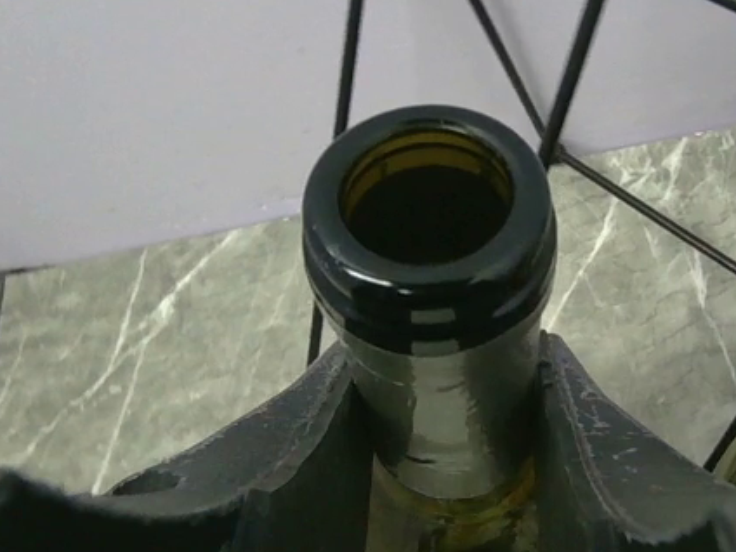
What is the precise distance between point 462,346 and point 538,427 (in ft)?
0.124

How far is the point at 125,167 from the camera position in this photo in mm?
425

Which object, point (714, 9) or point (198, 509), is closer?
point (198, 509)

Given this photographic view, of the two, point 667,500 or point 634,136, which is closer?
point 667,500

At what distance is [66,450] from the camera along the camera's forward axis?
1.575 ft

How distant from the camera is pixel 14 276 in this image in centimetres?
54.5

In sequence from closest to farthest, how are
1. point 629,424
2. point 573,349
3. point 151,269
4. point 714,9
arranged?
1. point 629,424
2. point 714,9
3. point 573,349
4. point 151,269

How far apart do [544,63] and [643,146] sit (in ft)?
0.273

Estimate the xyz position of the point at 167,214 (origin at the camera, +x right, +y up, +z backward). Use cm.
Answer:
(-11.6, 3.7, -46.9)

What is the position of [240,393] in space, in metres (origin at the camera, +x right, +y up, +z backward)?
(-0.068, -0.065, -0.435)

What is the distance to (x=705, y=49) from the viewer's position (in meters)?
0.302

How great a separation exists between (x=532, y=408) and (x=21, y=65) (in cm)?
30.7

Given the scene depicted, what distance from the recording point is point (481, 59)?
1.052 feet

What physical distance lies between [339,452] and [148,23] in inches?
10.17

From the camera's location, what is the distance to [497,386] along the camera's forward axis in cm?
10.5

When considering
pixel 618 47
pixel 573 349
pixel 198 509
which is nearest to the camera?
pixel 198 509

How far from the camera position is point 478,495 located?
13.4cm

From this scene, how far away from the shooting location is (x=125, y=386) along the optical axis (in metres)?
0.474

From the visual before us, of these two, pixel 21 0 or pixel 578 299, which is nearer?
pixel 21 0

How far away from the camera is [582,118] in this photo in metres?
0.356

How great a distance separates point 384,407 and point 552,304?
269mm

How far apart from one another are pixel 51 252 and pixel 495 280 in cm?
49.7

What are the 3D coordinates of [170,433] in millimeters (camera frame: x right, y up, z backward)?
(-109, -89, -449)
